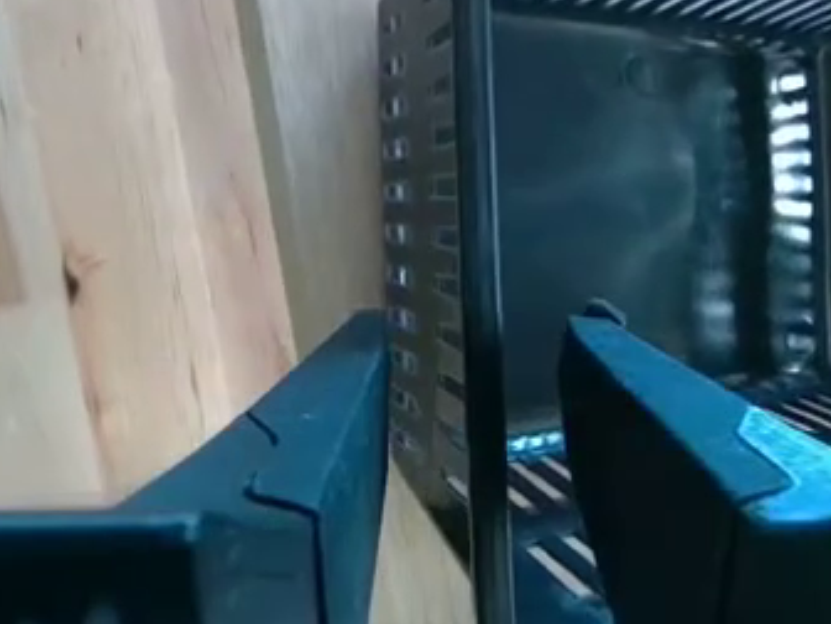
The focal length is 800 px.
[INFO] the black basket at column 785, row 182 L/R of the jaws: right
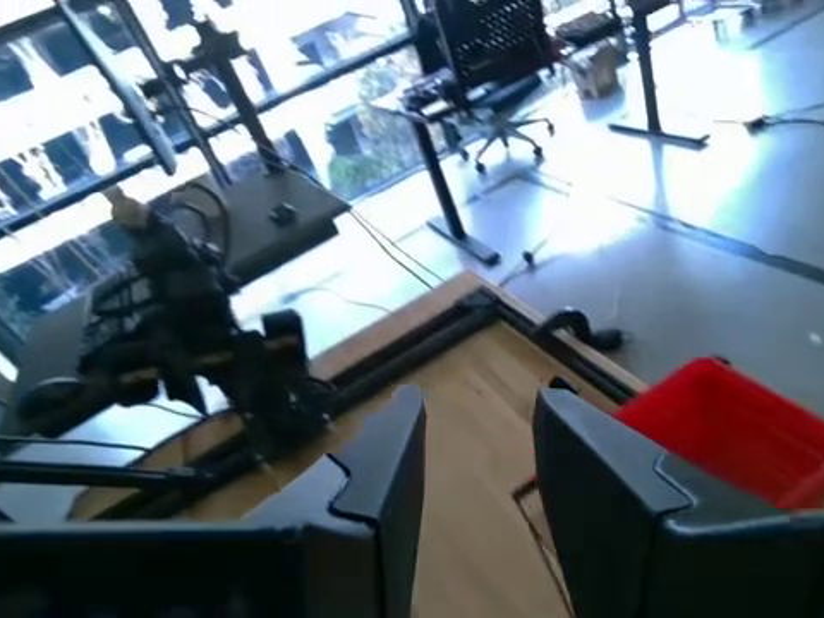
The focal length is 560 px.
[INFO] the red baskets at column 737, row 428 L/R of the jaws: right
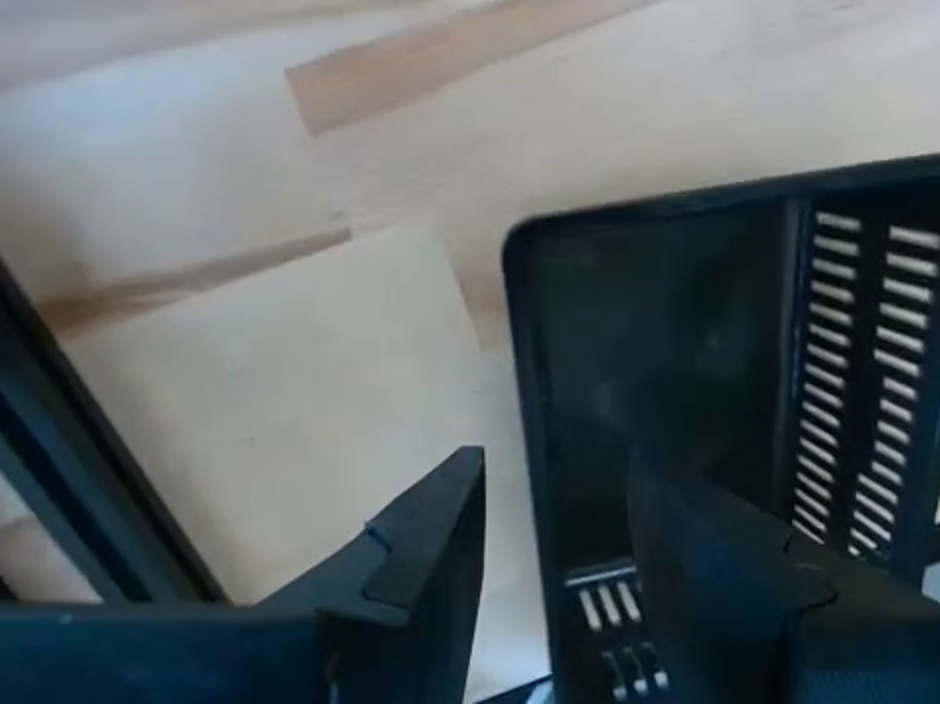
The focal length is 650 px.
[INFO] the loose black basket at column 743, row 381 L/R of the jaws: right
